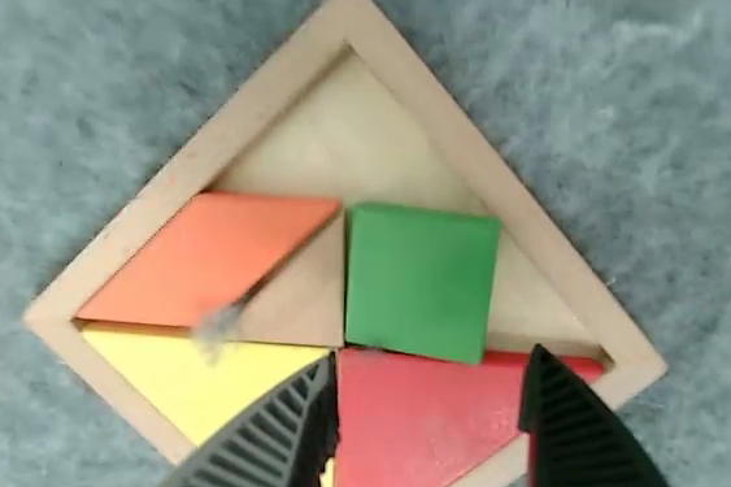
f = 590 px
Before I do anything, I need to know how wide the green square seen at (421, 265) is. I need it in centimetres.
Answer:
3.6
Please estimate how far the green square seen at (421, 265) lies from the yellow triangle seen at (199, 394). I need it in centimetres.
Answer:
7.1
